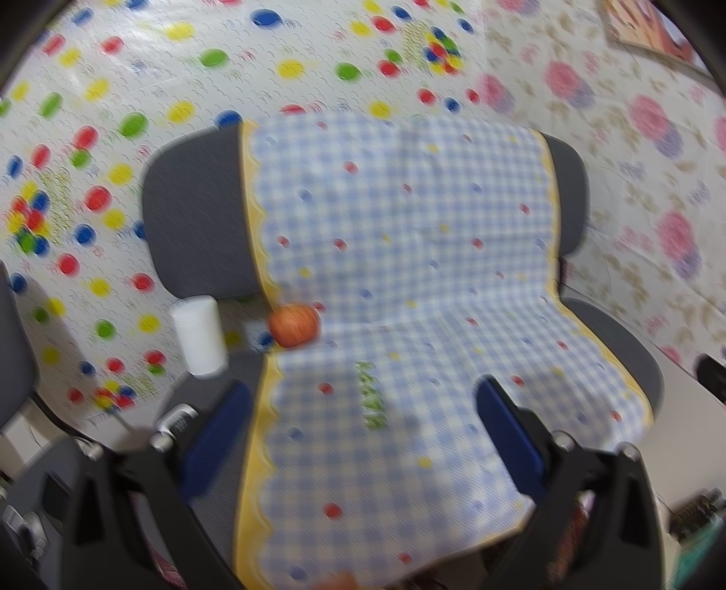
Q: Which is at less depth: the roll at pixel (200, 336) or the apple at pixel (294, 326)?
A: The roll.
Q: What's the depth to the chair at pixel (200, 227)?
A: Around 353 millimeters.
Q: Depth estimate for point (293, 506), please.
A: Around 217 millimeters.
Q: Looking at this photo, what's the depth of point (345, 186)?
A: Around 378 millimeters.
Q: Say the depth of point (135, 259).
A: Around 398 millimeters.
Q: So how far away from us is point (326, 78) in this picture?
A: Around 416 millimeters.
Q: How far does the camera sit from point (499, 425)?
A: Around 85 millimeters.
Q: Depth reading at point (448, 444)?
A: Around 262 millimeters.
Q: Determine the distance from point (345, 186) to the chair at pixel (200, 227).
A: Around 225 millimeters.
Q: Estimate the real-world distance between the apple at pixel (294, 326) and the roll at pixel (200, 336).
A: Around 143 millimeters.
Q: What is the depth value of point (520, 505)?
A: Around 200 millimeters.
